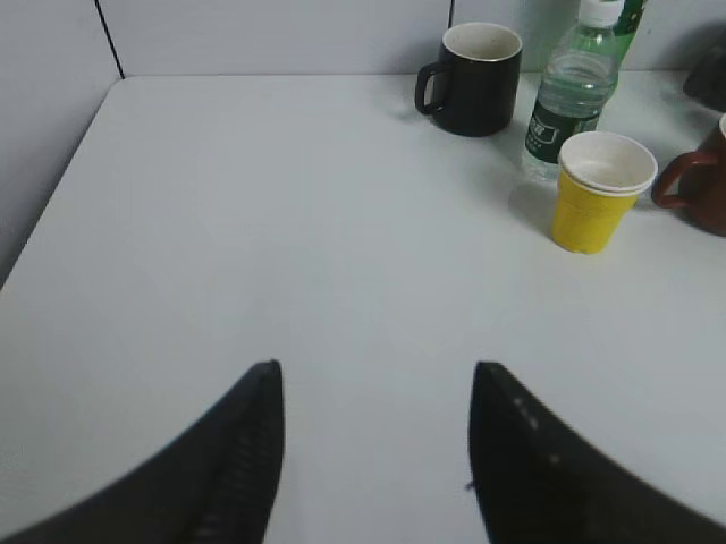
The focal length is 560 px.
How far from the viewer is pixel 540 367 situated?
0.40 metres

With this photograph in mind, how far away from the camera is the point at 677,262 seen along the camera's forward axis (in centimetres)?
47.0

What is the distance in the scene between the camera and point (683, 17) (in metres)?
0.66

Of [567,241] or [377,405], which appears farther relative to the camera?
[567,241]

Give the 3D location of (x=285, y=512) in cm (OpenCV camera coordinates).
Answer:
(-4.5, 15.2, 32.7)

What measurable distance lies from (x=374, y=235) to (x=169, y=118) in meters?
0.28

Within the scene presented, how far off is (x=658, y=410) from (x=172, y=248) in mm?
387

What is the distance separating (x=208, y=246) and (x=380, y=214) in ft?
0.51

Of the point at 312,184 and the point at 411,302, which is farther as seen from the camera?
the point at 312,184

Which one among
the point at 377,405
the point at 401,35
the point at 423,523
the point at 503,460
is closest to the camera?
the point at 503,460

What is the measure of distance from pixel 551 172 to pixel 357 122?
0.692 feet

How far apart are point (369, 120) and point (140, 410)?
0.38 metres

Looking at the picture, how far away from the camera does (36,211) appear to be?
0.55m

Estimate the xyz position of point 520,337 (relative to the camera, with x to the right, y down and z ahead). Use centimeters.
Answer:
(11.6, 6.3, 41.5)

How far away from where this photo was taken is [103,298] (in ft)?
1.43

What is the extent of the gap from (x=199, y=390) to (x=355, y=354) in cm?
11.0

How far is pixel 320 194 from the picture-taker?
1.722 ft

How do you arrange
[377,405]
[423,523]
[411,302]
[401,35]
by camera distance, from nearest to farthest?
[423,523] → [377,405] → [411,302] → [401,35]

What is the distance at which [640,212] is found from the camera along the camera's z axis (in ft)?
1.68

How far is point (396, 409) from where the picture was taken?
37.3 centimetres

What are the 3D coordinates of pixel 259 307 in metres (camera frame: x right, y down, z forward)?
(-0.080, 0.042, 0.432)

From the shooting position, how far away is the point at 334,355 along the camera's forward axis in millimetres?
402

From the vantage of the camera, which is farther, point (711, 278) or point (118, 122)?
point (118, 122)
